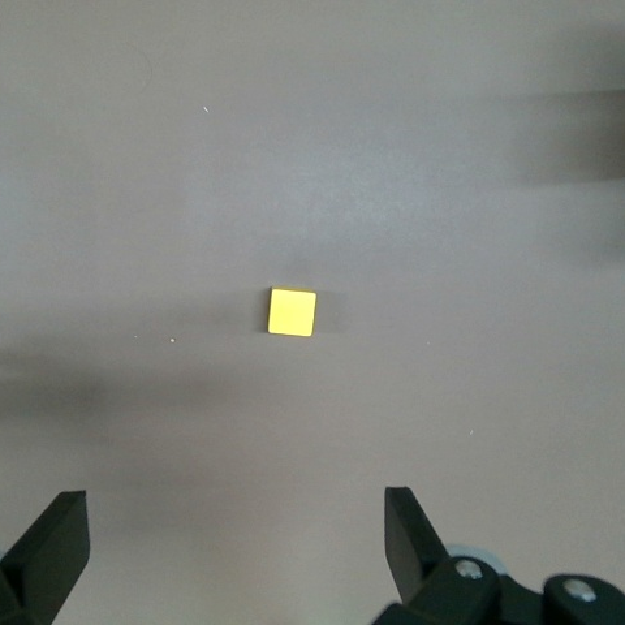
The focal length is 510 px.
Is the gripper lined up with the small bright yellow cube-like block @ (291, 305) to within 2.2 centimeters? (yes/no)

No

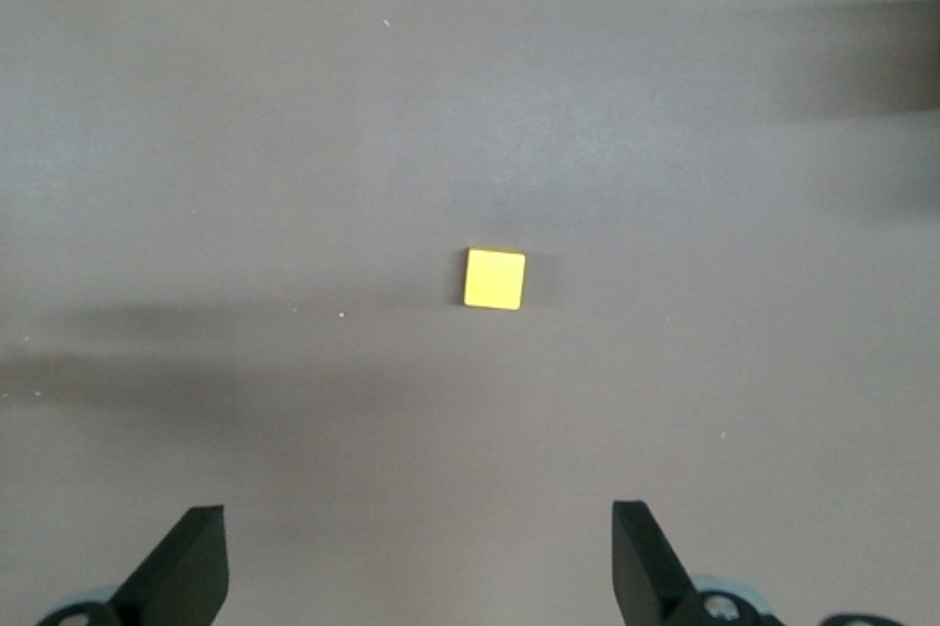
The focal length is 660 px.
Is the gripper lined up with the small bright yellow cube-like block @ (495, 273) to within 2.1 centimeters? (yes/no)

No

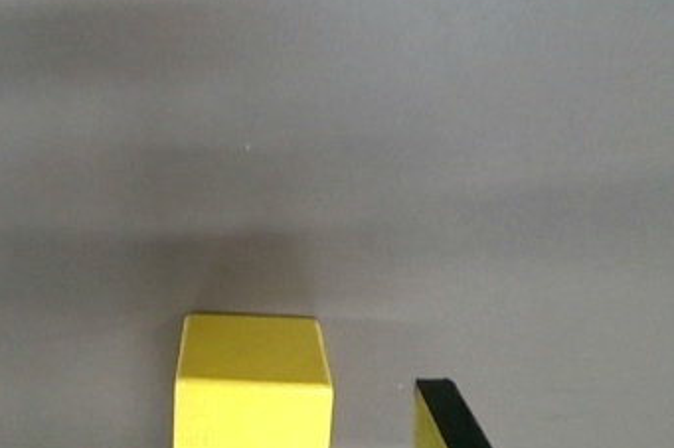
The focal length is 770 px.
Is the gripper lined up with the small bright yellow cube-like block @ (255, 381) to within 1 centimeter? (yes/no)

No

